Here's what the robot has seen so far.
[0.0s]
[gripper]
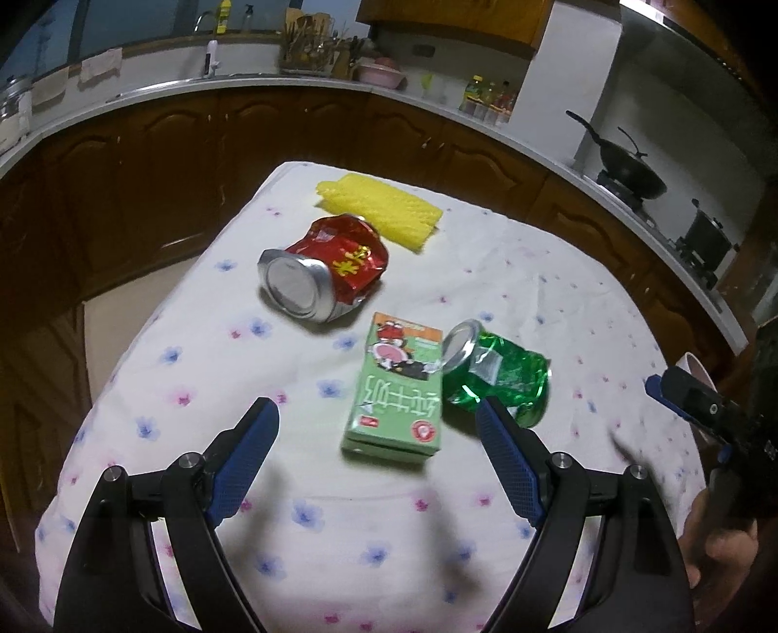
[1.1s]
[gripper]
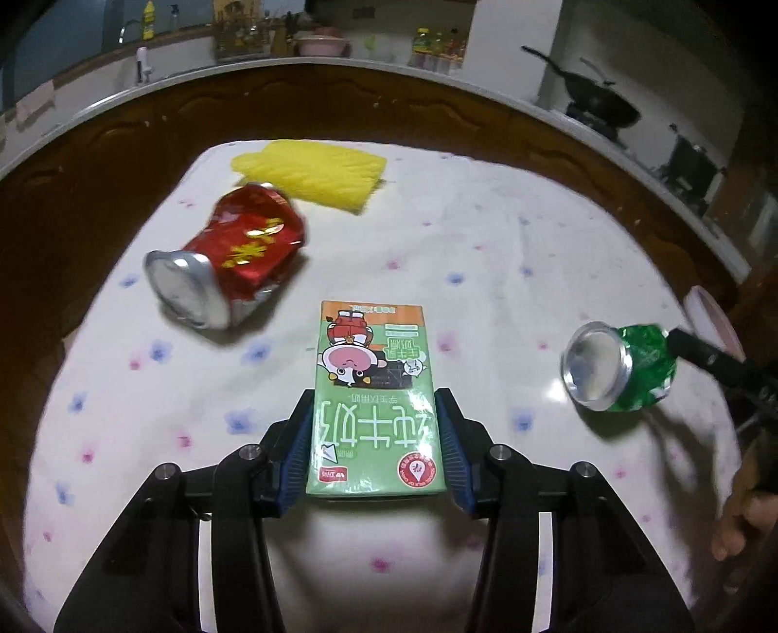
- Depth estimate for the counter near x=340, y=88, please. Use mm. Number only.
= 958
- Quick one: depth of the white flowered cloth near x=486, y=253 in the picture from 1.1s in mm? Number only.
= 238
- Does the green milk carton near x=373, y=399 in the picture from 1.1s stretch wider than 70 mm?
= Nope
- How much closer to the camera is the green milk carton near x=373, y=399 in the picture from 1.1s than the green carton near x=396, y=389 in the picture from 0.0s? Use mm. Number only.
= 53
